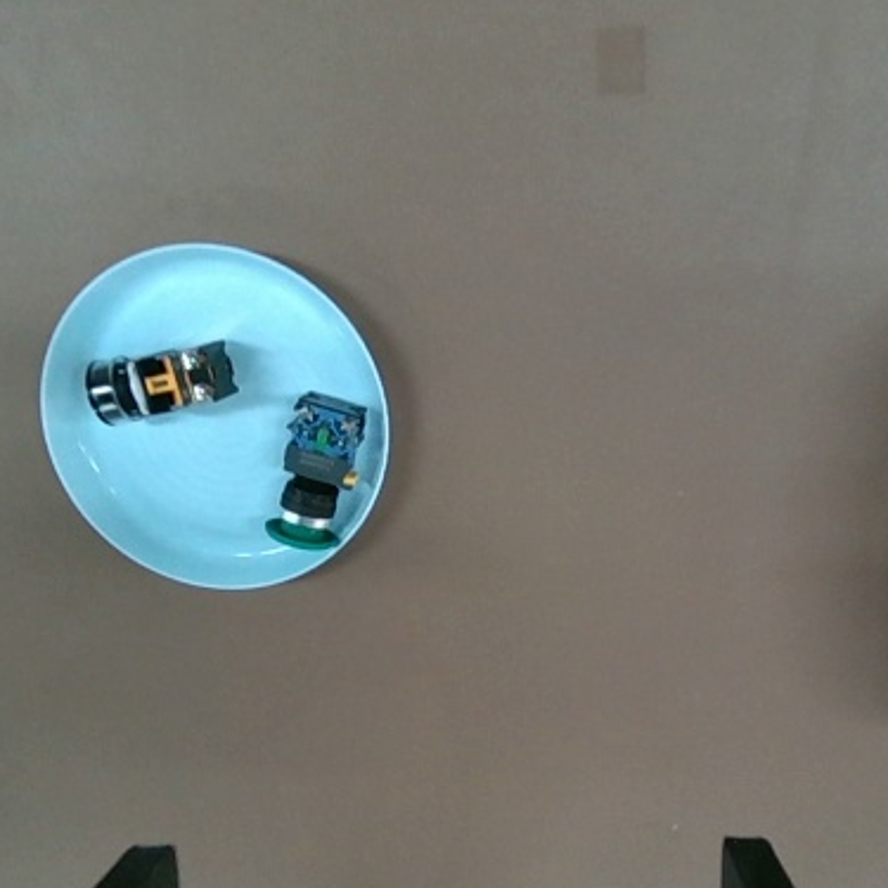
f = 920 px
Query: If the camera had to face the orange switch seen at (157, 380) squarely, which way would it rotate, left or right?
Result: Left.
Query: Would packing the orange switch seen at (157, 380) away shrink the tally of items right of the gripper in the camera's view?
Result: No.
